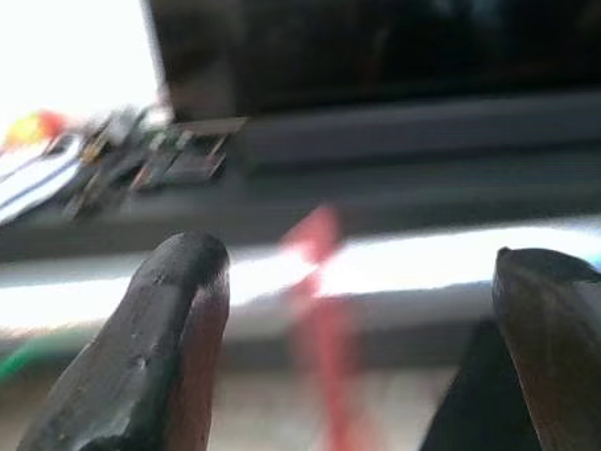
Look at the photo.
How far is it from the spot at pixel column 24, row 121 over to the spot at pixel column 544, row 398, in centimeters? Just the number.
122.1

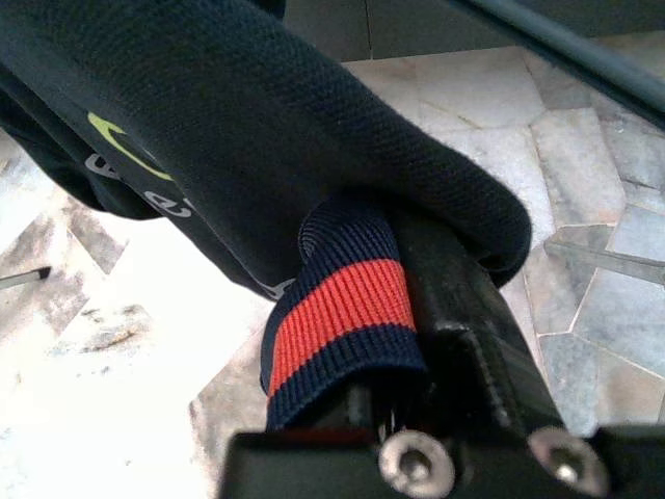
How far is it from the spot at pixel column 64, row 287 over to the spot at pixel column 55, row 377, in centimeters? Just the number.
19.4

